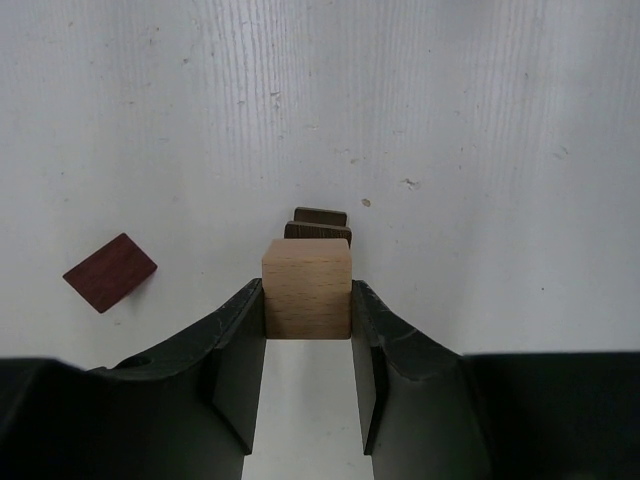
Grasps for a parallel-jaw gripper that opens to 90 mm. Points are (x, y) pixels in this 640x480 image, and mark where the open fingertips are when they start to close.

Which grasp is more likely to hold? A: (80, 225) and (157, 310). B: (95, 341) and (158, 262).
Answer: A

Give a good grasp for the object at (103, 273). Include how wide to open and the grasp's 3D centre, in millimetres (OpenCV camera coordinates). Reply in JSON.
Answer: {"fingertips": [[80, 251], [134, 306]], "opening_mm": 45, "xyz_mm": [-128, 20, 232]}

